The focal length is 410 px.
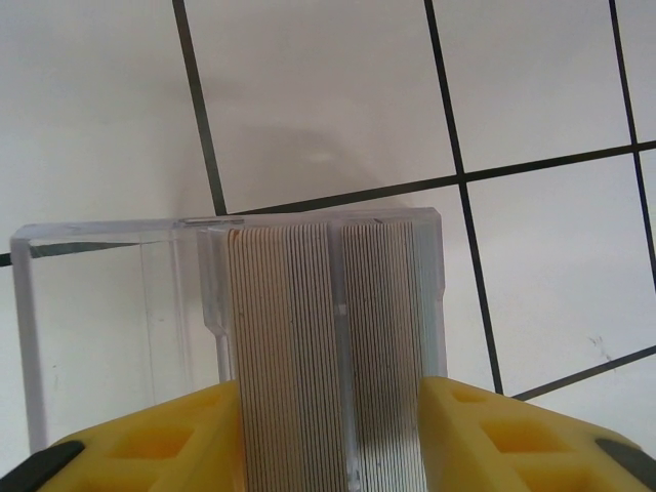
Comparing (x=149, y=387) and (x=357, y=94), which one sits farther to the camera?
(x=357, y=94)

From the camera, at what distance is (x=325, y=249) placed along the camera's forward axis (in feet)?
0.290

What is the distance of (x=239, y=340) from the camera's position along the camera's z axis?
0.281ft

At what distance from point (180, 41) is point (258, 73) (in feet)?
0.094

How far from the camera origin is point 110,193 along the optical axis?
13.7 cm

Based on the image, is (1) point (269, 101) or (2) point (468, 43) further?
(2) point (468, 43)

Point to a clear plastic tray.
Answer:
(103,308)

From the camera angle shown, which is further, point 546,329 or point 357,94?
point 546,329

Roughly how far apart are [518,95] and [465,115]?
29mm

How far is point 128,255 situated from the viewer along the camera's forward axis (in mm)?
138

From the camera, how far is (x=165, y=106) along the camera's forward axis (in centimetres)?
14.1

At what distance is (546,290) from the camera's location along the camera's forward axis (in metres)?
0.183

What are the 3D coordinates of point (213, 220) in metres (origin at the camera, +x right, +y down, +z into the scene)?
(-0.041, -0.011, 0.145)

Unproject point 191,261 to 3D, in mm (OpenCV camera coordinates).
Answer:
(-48, 4, 143)

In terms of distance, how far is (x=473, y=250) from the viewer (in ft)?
0.567

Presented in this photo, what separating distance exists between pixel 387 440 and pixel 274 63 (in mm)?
133

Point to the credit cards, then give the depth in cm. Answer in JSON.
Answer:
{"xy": [308, 338], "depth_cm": 8.7}

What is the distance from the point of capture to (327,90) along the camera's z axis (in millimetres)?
157

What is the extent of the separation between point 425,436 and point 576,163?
16.1 cm
